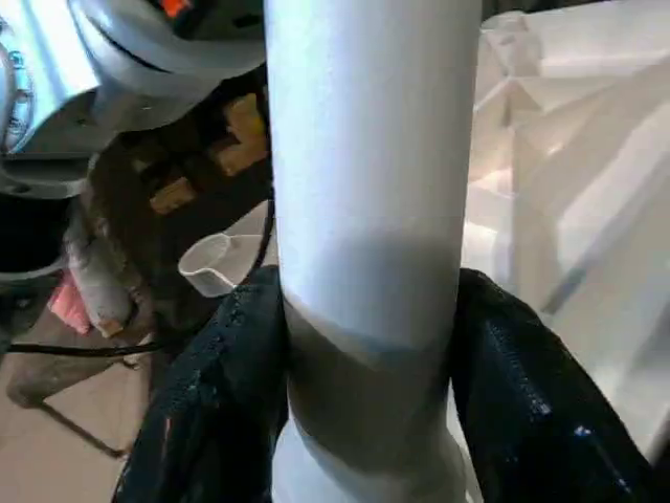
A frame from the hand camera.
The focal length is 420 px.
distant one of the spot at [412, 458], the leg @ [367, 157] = spot at [412, 458]
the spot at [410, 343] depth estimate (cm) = 7.9
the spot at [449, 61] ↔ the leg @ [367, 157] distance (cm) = 2.0
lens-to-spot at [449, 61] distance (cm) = 6.5
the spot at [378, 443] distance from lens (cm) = 8.6
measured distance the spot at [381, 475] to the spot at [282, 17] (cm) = 9.1
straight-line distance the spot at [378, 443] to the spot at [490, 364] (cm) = 3.0
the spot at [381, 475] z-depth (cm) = 8.9
